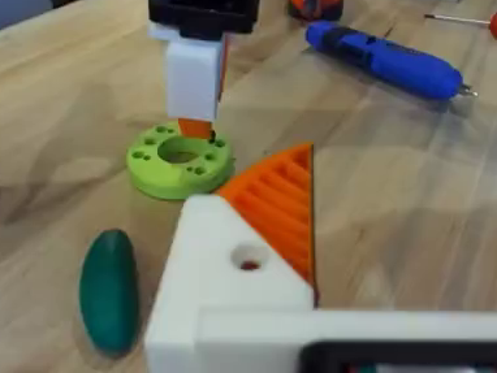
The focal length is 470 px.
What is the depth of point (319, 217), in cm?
38.7
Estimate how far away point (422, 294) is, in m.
0.34
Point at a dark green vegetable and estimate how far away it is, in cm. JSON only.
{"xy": [109, 287], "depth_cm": 28.8}
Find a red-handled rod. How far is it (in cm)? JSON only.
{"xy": [469, 22], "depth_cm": 73.4}
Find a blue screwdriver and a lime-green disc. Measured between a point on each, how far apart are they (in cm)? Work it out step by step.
Blue screwdriver: pixel (385, 59), depth ≈ 54.6 cm
Lime-green disc: pixel (178, 160), depth ≈ 42.5 cm
Gap across the image ≈ 23.4 cm
Depth gap = 54.6 − 42.5 = 12.1 cm
Total distance = √(gap across the image² + depth gap²) = √(23.4² + 12.1²) = 26.3 cm
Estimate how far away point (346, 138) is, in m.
0.47
